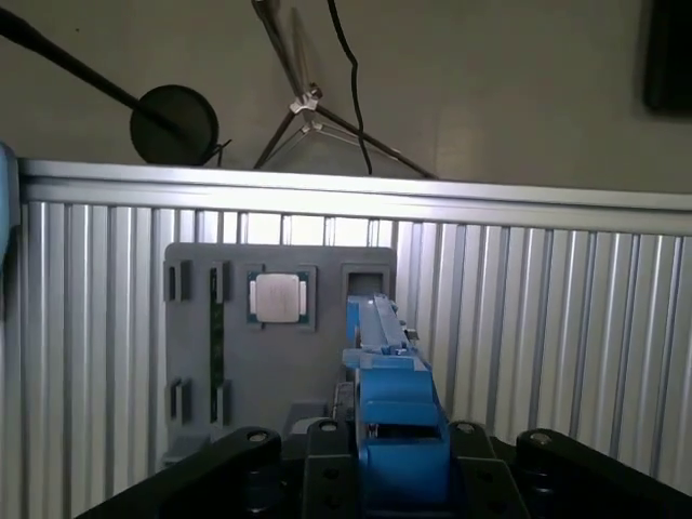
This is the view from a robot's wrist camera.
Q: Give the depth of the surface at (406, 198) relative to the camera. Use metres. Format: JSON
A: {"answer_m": 0.383}
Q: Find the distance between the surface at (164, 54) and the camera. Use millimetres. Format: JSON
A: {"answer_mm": 1158}
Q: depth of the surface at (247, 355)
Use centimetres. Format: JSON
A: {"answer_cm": 38.0}
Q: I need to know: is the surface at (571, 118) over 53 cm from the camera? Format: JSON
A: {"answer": true}
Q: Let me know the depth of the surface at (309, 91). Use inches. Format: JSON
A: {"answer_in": 32.0}
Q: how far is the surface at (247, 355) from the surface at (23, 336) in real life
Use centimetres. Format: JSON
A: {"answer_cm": 20.7}
